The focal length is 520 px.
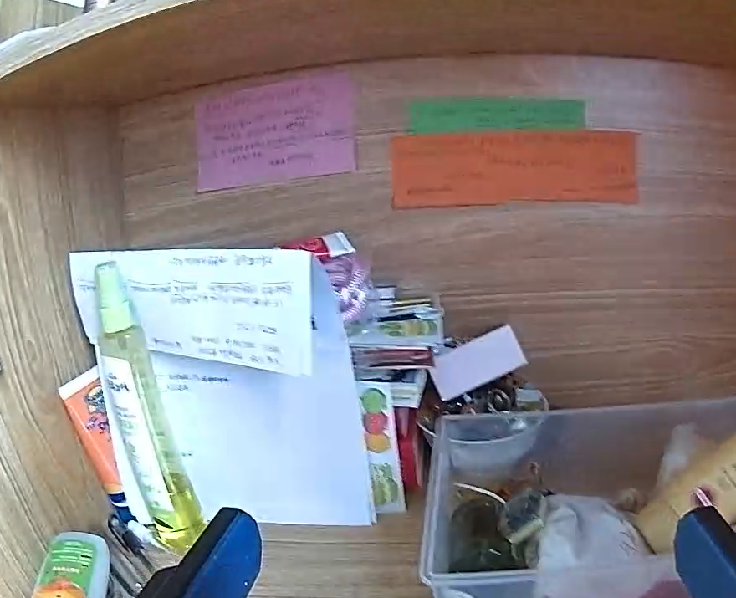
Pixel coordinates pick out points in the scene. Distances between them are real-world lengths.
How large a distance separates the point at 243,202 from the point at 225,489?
23.9 centimetres

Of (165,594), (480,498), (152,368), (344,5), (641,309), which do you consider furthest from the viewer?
(641,309)

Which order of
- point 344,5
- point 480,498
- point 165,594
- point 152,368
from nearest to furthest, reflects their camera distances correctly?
1. point 165,594
2. point 344,5
3. point 480,498
4. point 152,368

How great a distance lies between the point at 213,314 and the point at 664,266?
1.209ft

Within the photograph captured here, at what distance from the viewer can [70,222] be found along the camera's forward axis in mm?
374

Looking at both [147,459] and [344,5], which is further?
[147,459]

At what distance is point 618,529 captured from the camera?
24.3 cm

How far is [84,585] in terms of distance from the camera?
269mm

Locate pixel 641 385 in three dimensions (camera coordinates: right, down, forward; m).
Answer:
(0.255, 0.077, 0.430)

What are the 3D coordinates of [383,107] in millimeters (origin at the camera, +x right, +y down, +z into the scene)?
(8, -158, 404)

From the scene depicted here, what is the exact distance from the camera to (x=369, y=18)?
0.878ft

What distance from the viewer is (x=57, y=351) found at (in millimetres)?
349

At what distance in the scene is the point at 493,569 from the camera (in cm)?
25.3

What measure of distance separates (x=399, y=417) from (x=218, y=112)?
30.1 cm

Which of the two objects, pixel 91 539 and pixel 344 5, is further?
pixel 91 539

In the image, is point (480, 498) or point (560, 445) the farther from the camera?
point (560, 445)

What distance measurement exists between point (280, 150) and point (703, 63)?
37.2 cm

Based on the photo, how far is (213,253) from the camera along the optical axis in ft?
0.946

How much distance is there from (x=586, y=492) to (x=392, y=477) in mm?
150

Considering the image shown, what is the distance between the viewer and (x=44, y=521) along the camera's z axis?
299mm

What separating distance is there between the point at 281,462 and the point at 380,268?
0.595 feet

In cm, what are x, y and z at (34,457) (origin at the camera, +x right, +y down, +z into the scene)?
(-25.0, 10.1, 30.6)

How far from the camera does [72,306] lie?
0.373 metres
